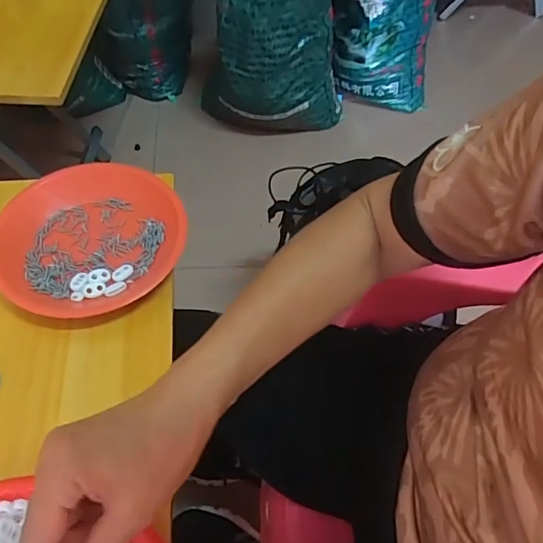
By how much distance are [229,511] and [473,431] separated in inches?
21.58

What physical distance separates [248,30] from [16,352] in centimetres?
87.6

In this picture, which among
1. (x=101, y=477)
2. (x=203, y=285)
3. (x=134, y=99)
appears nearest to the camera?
(x=101, y=477)

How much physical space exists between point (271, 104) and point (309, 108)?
0.349ft

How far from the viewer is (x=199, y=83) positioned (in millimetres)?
1405

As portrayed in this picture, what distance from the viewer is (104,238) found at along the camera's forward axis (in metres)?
0.485

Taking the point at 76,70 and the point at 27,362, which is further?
the point at 76,70

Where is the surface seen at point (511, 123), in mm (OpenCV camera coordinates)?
(131, -83, 283)

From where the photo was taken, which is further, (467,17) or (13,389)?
(467,17)

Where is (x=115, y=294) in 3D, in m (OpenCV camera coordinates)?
(-0.152, 0.022, 0.448)

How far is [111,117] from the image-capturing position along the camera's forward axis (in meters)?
1.160

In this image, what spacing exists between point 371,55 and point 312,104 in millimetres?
180

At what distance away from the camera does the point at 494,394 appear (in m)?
0.307

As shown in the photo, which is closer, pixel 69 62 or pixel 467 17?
pixel 69 62

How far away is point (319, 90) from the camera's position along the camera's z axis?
1221mm

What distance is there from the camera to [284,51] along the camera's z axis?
1.070m

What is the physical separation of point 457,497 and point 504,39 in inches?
63.42

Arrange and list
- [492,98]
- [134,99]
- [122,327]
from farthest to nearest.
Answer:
[492,98]
[134,99]
[122,327]

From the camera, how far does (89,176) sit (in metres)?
0.510

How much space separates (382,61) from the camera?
4.026 feet

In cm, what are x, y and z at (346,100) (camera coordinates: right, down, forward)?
(19.9, -47.3, 134.9)

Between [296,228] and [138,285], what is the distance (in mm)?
382

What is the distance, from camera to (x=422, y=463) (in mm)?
357
